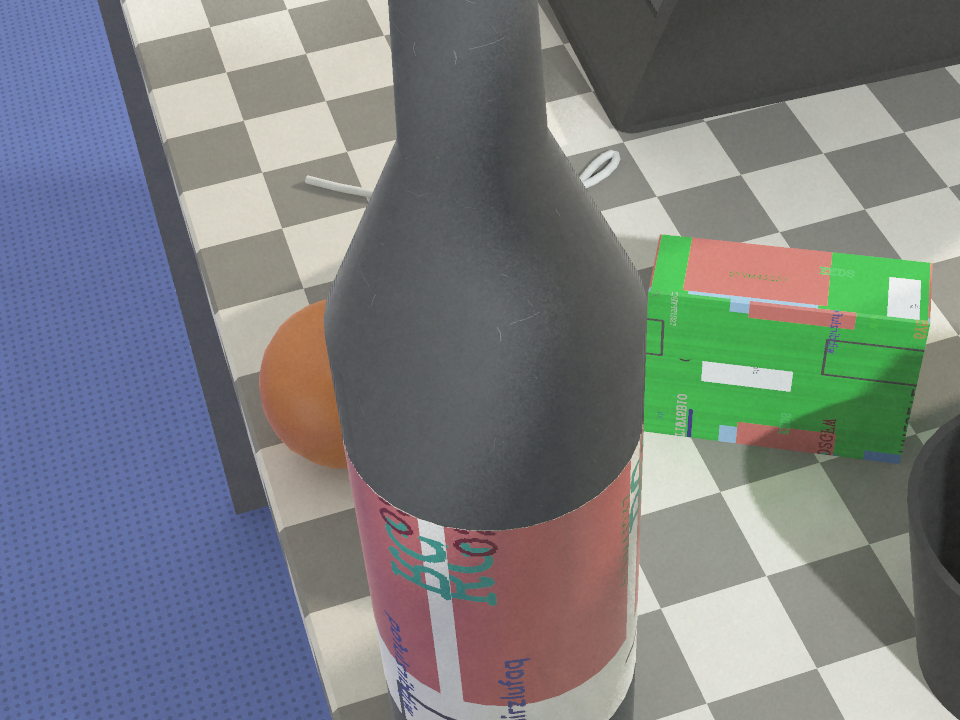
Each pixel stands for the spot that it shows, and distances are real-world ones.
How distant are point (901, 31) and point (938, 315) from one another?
0.129 m

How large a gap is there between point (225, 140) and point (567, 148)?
0.502 feet

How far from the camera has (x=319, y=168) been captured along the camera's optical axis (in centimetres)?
70.2

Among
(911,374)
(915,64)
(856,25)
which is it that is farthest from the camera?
(915,64)

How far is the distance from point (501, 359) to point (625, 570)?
0.101 metres

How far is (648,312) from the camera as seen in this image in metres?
0.544

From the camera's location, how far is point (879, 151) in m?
0.690

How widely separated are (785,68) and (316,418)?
26.7 cm

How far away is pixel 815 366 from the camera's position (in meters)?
0.546

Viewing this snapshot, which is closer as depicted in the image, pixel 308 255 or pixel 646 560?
pixel 646 560

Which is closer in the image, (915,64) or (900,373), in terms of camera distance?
(900,373)

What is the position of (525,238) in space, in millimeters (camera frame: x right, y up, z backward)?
(9, 25, -336)

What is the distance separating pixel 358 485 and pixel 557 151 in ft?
0.342

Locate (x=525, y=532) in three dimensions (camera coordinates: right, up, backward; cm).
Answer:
(1.1, -4.1, -37.9)

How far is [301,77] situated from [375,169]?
77 mm

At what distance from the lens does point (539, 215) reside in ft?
1.102

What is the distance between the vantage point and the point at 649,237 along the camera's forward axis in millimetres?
661

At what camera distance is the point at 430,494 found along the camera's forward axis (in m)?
0.372

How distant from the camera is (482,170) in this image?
326 millimetres

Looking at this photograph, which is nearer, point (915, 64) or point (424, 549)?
point (424, 549)

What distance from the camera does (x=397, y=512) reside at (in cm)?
38.5

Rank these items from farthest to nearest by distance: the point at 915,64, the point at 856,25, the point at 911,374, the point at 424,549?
the point at 915,64, the point at 856,25, the point at 911,374, the point at 424,549

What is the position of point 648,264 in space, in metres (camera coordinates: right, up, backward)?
(0.068, 0.039, -0.651)
